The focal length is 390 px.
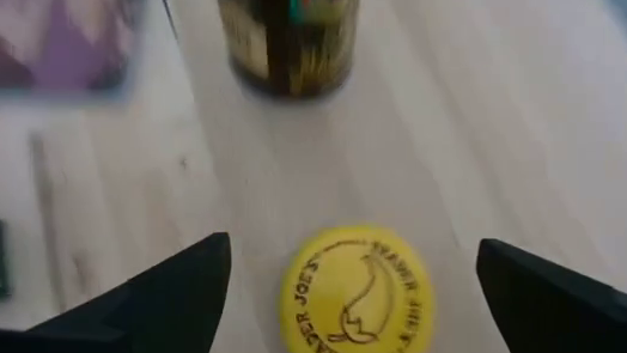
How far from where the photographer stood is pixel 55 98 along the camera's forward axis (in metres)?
0.296

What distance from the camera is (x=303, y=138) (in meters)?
0.306

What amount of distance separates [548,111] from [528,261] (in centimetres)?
30.0

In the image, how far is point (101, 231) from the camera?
0.882 feet

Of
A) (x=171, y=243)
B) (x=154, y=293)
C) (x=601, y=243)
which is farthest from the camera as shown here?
(x=601, y=243)

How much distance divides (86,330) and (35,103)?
31.2cm

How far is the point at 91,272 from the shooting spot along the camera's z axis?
0.259 m

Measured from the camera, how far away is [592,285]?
75 millimetres

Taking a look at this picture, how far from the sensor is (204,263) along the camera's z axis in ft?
0.279

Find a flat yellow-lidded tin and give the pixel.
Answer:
(357, 304)

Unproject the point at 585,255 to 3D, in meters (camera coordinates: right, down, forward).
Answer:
(0.209, 0.061, 0.288)

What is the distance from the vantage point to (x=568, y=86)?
0.343 metres

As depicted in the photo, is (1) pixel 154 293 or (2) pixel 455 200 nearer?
(1) pixel 154 293

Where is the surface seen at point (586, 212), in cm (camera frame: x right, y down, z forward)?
(21.8, 2.9, 30.1)

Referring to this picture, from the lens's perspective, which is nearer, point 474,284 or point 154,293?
point 154,293

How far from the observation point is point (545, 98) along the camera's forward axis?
1.103 ft

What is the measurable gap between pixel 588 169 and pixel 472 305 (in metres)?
0.158

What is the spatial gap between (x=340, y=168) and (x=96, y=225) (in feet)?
0.589
